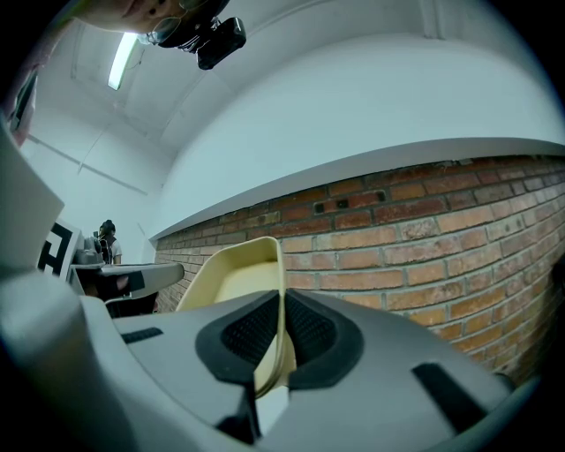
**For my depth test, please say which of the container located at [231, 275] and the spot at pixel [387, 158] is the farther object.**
The spot at pixel [387, 158] is the farther one.

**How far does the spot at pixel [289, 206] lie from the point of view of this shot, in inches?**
It's about 19.4in away.

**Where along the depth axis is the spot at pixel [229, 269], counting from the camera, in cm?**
That's 18.7cm.

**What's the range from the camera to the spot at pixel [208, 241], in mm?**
723mm.

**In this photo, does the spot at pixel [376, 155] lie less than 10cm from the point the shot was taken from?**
No

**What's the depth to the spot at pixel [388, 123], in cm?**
It's roughly 23.0cm from the lens.

